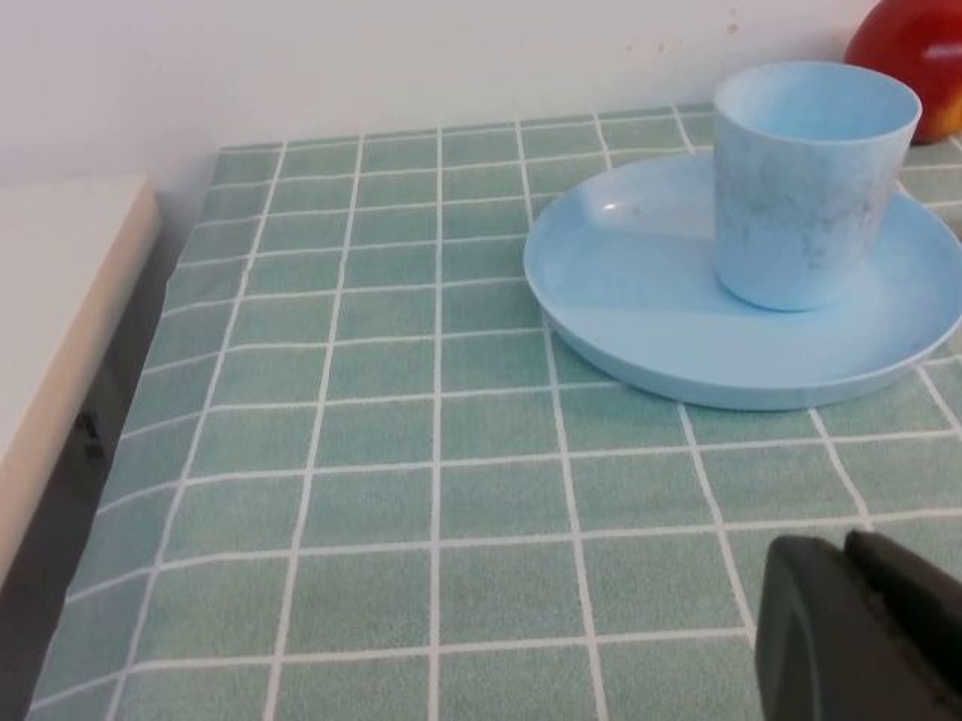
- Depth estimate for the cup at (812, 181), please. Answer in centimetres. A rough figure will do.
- Looks like 30 cm.
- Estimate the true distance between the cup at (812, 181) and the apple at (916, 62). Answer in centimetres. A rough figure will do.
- That's roughly 14 cm.
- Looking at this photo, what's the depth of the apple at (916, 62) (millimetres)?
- I'd say 395 mm.
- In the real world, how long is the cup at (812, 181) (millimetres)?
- Around 88 mm long.
